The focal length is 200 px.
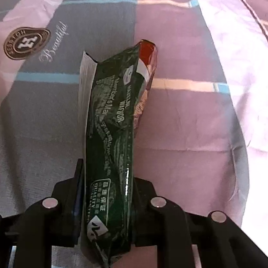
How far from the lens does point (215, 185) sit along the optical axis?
0.559 ft

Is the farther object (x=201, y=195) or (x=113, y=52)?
(x=113, y=52)

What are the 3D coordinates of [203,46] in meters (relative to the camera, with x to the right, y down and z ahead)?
(0.105, -0.124, 0.258)

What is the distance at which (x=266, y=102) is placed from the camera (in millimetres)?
215

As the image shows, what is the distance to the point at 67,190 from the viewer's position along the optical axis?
8.5 centimetres

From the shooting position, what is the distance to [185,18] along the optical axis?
291mm

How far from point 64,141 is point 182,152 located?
11.4 centimetres

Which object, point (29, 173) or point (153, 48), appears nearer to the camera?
point (153, 48)

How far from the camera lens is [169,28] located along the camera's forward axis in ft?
0.899

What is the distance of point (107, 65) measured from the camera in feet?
0.421

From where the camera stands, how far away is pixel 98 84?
125 mm

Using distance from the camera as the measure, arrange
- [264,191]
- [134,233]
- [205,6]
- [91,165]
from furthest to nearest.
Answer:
[205,6] → [264,191] → [91,165] → [134,233]

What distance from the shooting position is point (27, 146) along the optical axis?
0.592 ft

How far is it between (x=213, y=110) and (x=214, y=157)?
0.054 meters

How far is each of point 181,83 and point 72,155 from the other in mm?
144

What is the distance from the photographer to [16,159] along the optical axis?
0.172m

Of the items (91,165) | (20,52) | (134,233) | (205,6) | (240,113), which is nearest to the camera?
(134,233)

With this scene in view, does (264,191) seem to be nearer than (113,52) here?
Yes

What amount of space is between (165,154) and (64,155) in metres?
0.094

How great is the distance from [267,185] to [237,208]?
1.78 inches

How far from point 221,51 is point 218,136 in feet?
0.468

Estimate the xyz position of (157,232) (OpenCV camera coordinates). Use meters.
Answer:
(0.010, 0.038, 0.070)

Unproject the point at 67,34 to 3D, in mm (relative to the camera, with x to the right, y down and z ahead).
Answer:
(-98, -152, 264)
